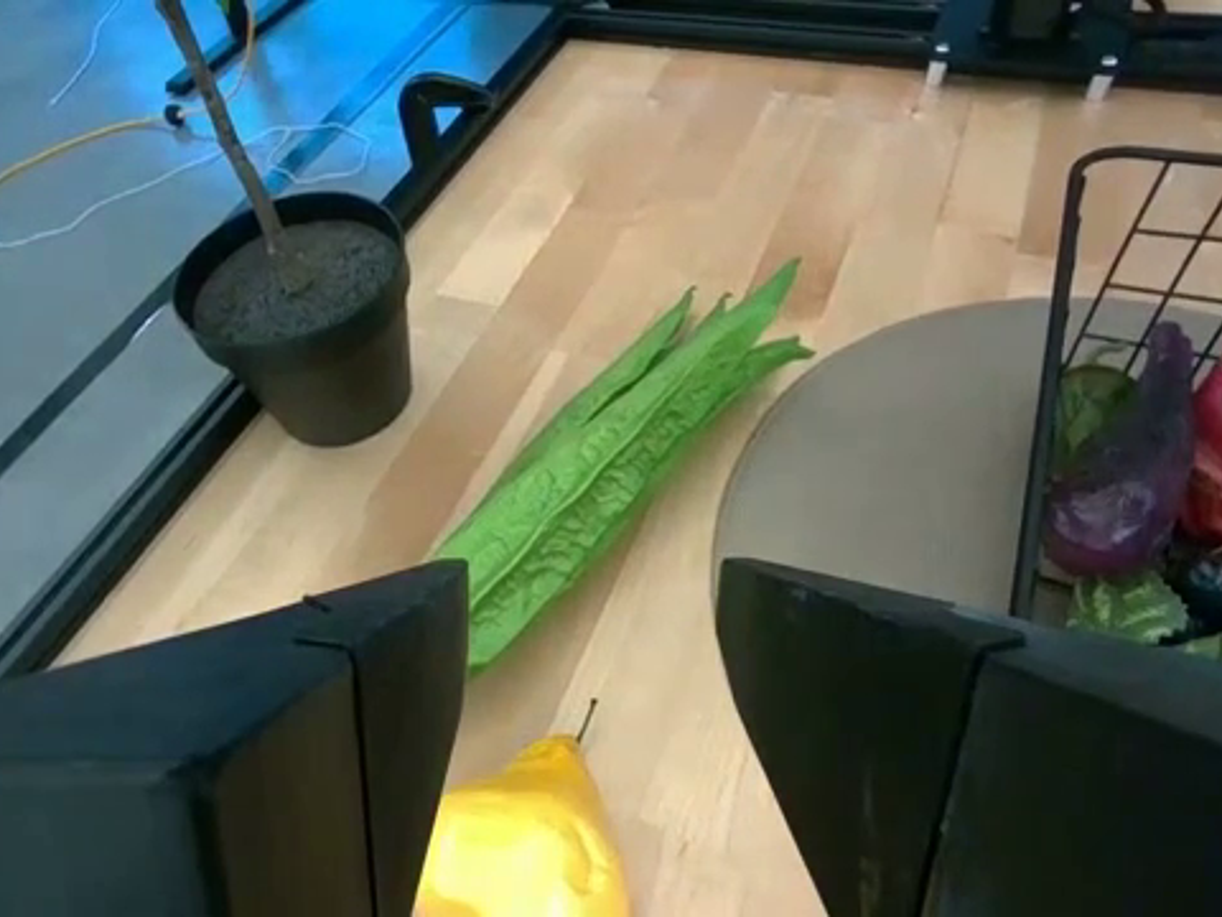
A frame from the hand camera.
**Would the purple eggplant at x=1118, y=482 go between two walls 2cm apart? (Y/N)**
N

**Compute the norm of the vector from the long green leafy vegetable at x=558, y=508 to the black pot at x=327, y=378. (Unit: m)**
0.153m

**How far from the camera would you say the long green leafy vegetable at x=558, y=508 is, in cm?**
38.9cm

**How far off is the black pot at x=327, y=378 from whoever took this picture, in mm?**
449mm

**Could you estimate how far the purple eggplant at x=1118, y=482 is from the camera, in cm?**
31.5cm

